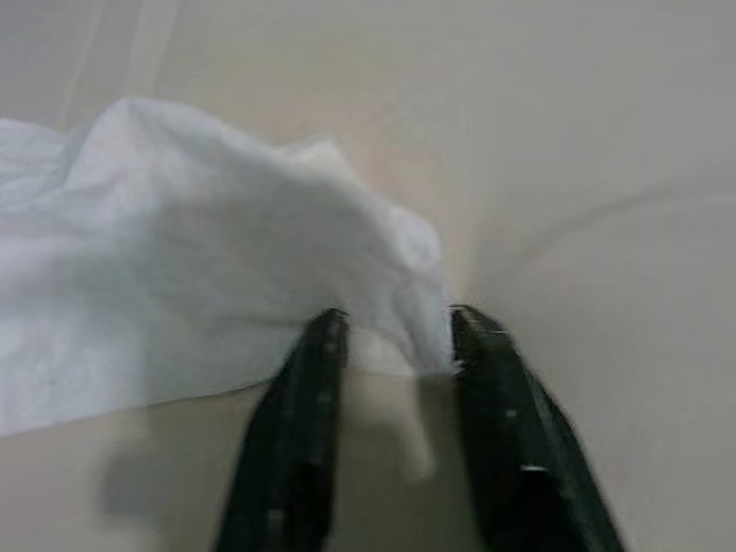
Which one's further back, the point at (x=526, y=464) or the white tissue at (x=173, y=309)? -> the white tissue at (x=173, y=309)
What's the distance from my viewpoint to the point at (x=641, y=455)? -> ~8.5 centimeters
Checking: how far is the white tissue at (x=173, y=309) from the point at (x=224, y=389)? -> ~2.2 centimeters
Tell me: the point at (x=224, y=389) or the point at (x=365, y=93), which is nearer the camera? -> the point at (x=224, y=389)
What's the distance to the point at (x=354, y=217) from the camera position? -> ~9.3 centimeters
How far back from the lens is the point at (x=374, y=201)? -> ~9.1 centimeters
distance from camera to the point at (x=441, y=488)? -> ~9.1 centimeters
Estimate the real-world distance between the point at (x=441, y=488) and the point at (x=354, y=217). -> ~5.6 centimeters
